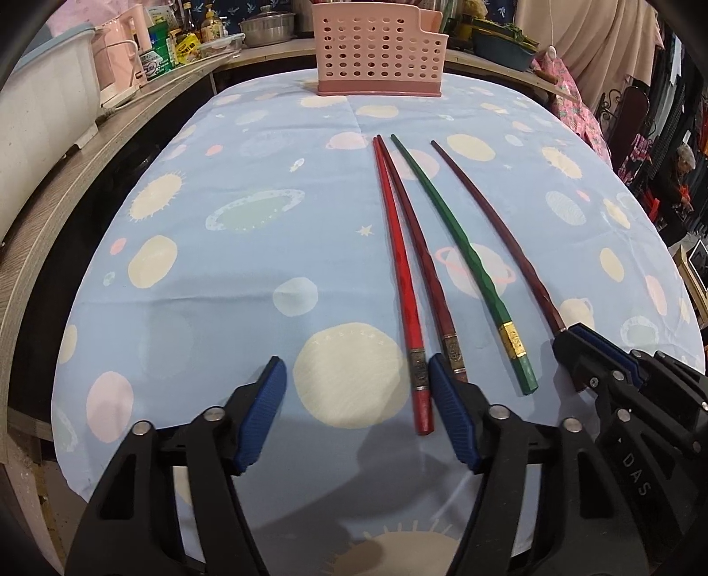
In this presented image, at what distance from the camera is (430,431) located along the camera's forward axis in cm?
10.5

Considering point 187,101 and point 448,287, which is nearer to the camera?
point 448,287

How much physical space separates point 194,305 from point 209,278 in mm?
19

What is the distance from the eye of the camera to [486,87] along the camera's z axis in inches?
15.40

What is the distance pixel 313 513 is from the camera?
8.5 centimetres

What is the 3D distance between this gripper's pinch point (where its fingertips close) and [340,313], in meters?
0.02

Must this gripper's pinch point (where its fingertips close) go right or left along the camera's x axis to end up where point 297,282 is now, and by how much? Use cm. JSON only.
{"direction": "left", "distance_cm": 3.1}

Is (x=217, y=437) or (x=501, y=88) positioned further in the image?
(x=501, y=88)

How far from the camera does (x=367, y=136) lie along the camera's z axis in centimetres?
23.3

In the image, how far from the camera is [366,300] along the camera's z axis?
0.464 ft

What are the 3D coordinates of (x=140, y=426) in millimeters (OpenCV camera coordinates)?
(-71, 46, 59)

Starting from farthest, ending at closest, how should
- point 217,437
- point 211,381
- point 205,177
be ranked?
point 205,177 > point 211,381 > point 217,437

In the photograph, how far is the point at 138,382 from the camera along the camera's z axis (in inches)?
4.40

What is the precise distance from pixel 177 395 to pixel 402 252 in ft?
0.48

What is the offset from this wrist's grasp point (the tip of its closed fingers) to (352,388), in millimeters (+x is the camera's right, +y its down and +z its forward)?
(-1, 11, -13)

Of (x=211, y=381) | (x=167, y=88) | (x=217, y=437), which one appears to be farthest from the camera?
(x=167, y=88)

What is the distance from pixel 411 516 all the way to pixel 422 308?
0.10 m

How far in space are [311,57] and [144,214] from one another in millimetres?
564

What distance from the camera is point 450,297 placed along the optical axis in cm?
14.2

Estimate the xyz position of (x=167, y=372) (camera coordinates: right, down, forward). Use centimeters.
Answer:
(-10.2, 4.6, 11.7)

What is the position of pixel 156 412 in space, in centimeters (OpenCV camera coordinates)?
(-10.5, 6.6, 10.4)

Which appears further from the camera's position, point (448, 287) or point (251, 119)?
point (251, 119)

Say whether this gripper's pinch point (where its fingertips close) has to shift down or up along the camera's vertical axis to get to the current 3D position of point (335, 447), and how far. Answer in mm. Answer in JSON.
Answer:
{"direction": "down", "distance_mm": 34}

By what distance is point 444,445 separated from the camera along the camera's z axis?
0.334ft

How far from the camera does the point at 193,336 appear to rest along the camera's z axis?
0.13 meters

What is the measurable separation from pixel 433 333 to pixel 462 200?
0.363ft

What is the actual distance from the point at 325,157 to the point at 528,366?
0.21 m
